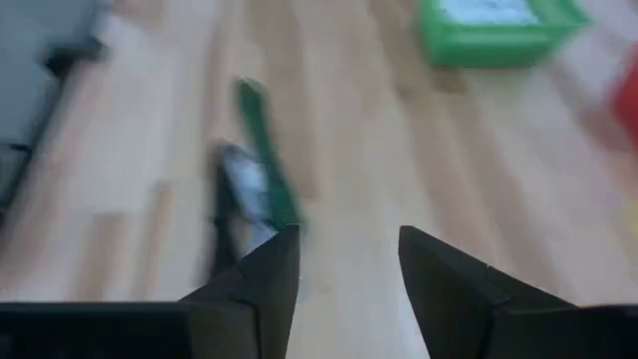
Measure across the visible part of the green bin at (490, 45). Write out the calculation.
Actual size: about 14.6 cm
Edge pixels: (422, 33), (572, 33)
Size in pixels = 572 - 422 = 150 px
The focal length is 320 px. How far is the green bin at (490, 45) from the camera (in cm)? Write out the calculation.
Distance = focal length * actual size / size in pixels = 320 * 14.6 / 150 = 31.1 cm
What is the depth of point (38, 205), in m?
0.250
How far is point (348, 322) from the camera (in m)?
0.212
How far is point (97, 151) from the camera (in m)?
0.279
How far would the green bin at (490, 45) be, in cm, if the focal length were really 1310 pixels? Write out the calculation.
Distance = focal length * actual size / size in pixels = 1310 * 14.6 / 150 = 127.5 cm
